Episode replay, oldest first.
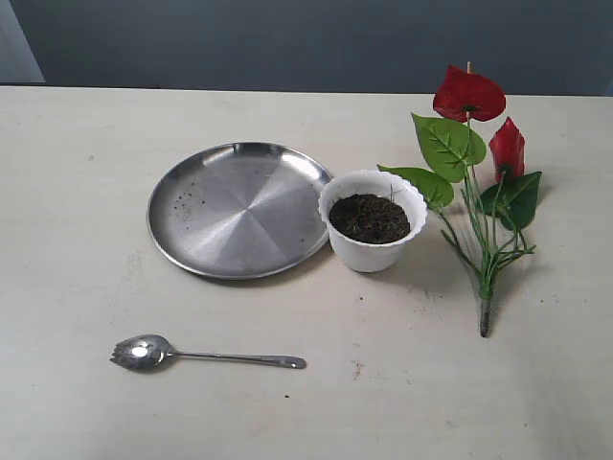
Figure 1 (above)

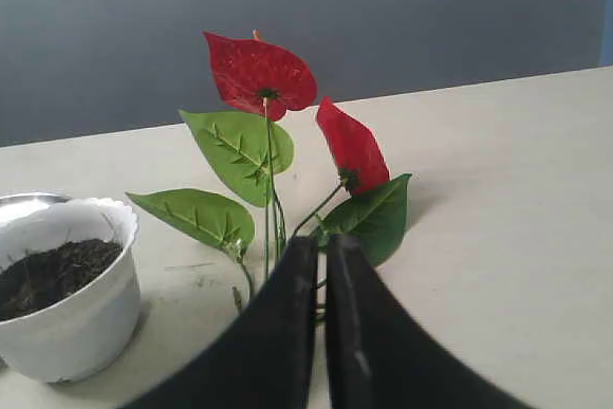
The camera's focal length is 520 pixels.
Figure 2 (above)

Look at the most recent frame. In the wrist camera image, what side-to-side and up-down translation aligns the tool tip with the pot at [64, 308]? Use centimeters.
Before approaching the pot at [64, 308], the arm must first move 15.0cm to the left and 13.2cm down.
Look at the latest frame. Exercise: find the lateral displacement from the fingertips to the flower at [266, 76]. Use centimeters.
Seen from the wrist camera, the flower at [266, 76] is offset from the fingertips by 4.6cm to the left.
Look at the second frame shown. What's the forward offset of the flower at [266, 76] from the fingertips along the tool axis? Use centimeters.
Moving straight along its axis, the tool tip reaches the level of the flower at [266, 76] after 34.2cm.
